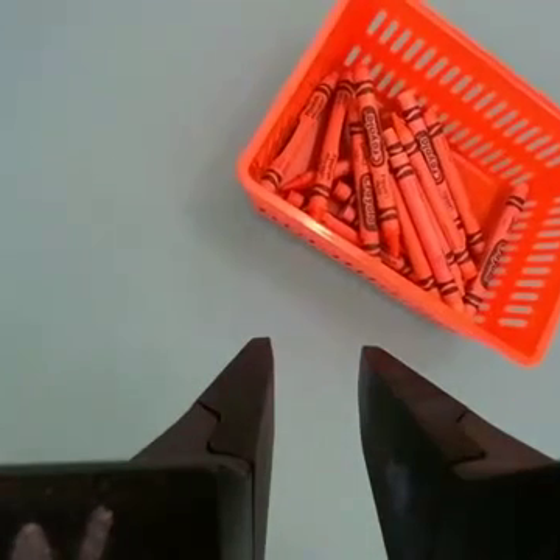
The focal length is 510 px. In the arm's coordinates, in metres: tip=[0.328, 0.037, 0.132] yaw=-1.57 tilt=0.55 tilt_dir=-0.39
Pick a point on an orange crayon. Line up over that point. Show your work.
Orange crayon: pixel (388, 220)
Spot straight below the gripper: (223, 364)
Error right in the picture ≈ 0.073 m
Error up in the picture ≈ 0.068 m
Picture right, in the arm's axes = (cos(yaw), sin(yaw)) = (cos(-1.57), sin(-1.57)) = (0.001, -1.000)
Picture up, in the arm's axes = (-sin(yaw), cos(yaw)) = (1.000, 0.001)
Move = error right × picture right + error up × picture up = 0.073 × (0.001, -1.000) + 0.068 × (1.000, 0.001) = (0.068, -0.073) m
Target = tip + move = (0.328, 0.037) + (0.068, -0.073) = (0.396, -0.036) m
Distance to move = √(0.068² + (-0.073)²) = 0.100 m
Lined up to begin with (within 0.02 m)? 0.100 ≥ 0.02, so no
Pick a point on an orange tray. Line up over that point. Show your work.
Orange tray: pixel (520, 142)
Spot straight below the gripper: (223, 364)
Error right in the picture ≈ 0.139 m
Error up in the picture ≈ 0.108 m
Picture right, in the arm's axes = (cos(yaw), sin(yaw)) = (cos(-1.57), sin(-1.57)) = (0.001, -1.000)
Picture up, in the arm's axes = (-sin(yaw), cos(yaw)) = (1.000, 0.001)
Move = error right × picture right + error up × picture up = 0.139 × (0.001, -1.000) + 0.108 × (1.000, 0.001) = (0.108, -0.139) m
Target = tip + move = (0.328, 0.037) + (0.108, -0.139) = (0.436, -0.102) m
Distance to move = √(0.108² + (-0.139)²) = 0.176 m
Lined up to begin with (within 0.02 m)? 0.176 ≥ 0.02, so no
